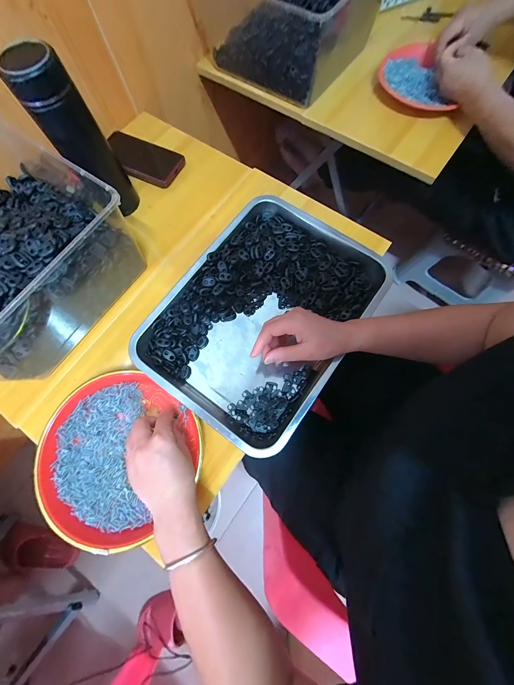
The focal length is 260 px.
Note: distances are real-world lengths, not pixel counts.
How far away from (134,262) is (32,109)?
217 millimetres

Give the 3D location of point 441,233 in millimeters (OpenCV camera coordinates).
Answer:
(595, -351, 833)

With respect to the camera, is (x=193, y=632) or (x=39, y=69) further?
(x=39, y=69)

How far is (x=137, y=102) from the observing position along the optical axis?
0.725m

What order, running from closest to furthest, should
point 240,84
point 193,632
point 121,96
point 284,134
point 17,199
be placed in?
point 193,632 → point 17,199 → point 121,96 → point 240,84 → point 284,134

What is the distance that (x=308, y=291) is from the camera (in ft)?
1.381

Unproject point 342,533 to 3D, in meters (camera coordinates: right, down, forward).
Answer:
(0.133, 0.298, 0.405)

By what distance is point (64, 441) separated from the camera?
14.75 inches

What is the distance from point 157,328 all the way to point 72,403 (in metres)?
0.165

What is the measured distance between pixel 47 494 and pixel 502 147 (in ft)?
3.791

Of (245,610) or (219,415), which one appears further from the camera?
(219,415)

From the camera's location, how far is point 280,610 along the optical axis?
0.319 metres

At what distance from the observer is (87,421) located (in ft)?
1.260

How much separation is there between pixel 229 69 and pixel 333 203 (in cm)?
68.7

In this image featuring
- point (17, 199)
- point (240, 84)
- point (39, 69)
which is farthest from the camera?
point (240, 84)

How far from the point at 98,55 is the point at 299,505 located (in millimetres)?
946

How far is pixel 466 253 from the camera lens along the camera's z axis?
2.839 ft

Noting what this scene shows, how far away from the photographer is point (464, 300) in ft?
3.244

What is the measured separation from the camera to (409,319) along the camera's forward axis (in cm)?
35.9

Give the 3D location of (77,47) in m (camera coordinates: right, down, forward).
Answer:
(-0.353, -0.583, 0.511)

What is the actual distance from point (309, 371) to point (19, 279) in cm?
42.1

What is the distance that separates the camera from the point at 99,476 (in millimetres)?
360

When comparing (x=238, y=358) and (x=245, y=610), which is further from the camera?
(x=238, y=358)
